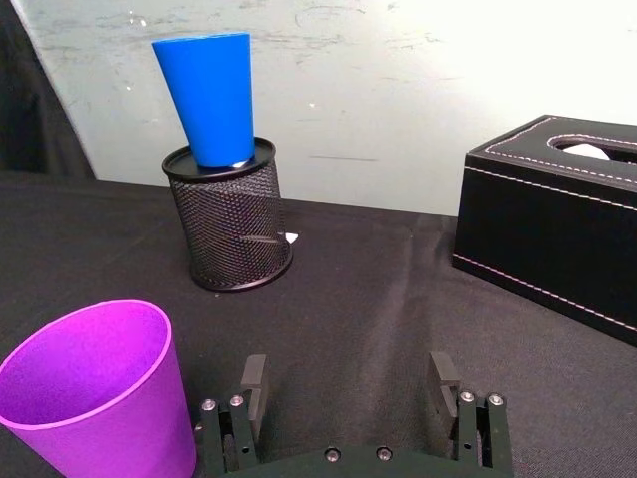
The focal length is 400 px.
For my depth test, please say which of point x=415, y=233 and point x=304, y=357 is the farther object. Tell me briefly.
Point x=415, y=233 is further away.

What is the depth value of point x=69, y=110? Tell me briefly.
It's roughly 35.3 in from the lens.

Calculate the distance from point x=140, y=269 to point x=215, y=86. Tell me briefly.
Estimated: 7.2 in.

Please determine whether point x=601, y=403 is closer to the camera than point x=140, y=269.
yes

What distance separates point x=601, y=403 from point x=415, y=233? Tell me briefly.
Close to 7.6 in.

So how far away from us is point x=513, y=114 in this picture? Tell me briefly.
I'd say 21.9 in.

what is distance of point x=215, y=86 to the camera
Tell me briefly.
It's 9.7 in away.

